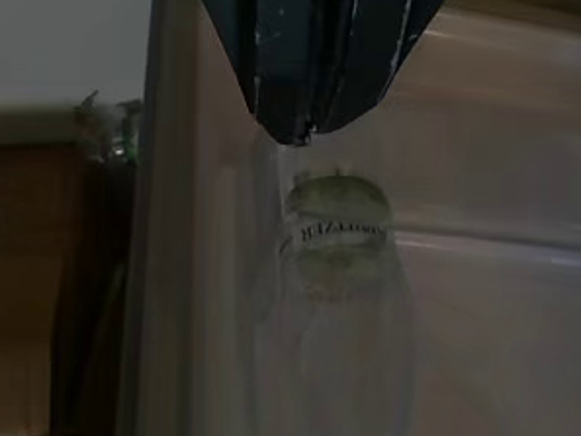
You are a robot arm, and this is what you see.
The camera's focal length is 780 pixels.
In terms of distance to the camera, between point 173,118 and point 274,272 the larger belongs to point 173,118.
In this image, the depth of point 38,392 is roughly 64.7 centimeters.
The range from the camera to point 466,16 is 73.6 centimeters.
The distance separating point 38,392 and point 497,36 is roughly 52.8 centimeters.
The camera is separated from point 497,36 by 74.5 centimeters.
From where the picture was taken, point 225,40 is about 8.3 centimeters away.
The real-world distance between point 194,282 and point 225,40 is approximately 34.0 centimeters.
